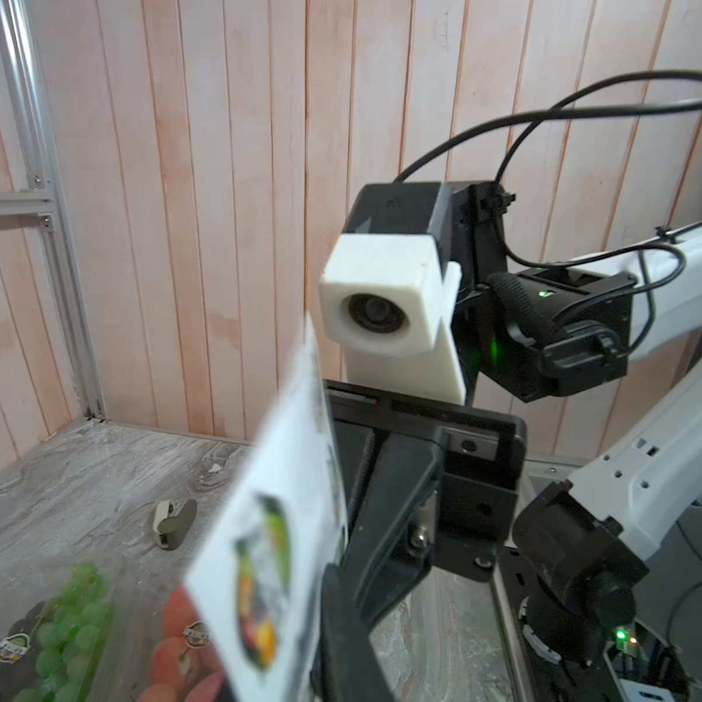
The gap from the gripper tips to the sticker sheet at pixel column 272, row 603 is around 1.2 in.
